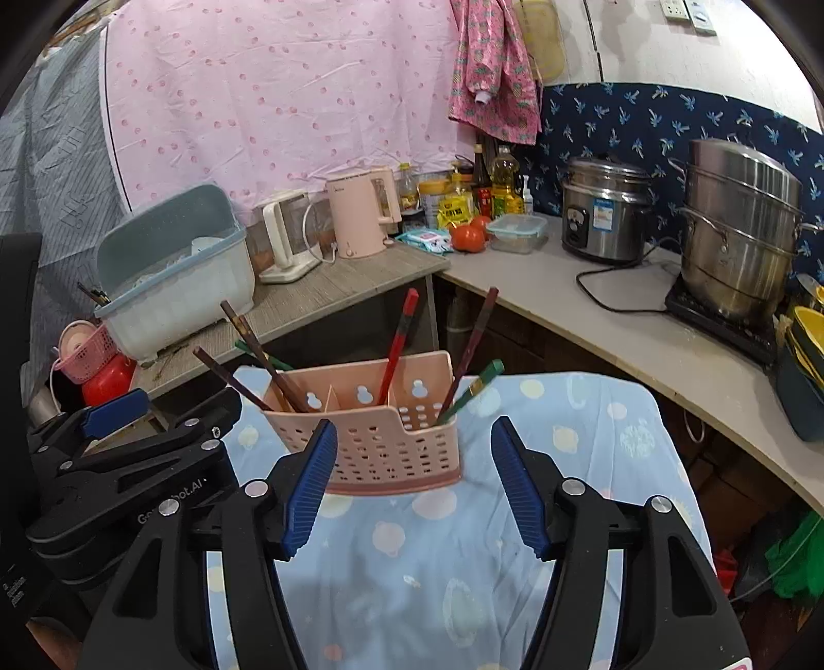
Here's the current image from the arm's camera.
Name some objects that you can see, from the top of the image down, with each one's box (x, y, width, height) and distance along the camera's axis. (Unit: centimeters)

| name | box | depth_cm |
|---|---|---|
| cooking oil bottle | [491, 145, 33, 73] | 84.5 |
| silver rice cooker | [562, 158, 90, 106] | 58.8 |
| cooking oil bottle | [397, 162, 22, 49] | 99.0 |
| pink electric kettle | [327, 166, 74, 92] | 74.9 |
| light blue plastic bin | [95, 185, 159, 176] | 47.8 |
| clear plastic food container | [487, 214, 61, 40] | 75.2 |
| red tomato | [451, 225, 35, 28] | 80.4 |
| red chopstick | [438, 287, 61, 131] | 28.2 |
| red chopstick | [377, 288, 42, 118] | 27.7 |
| brown chopstick | [220, 300, 92, 113] | 32.0 |
| pink plastic basket | [264, 351, 197, 144] | 29.3 |
| green chopstick | [435, 359, 69, 66] | 19.7 |

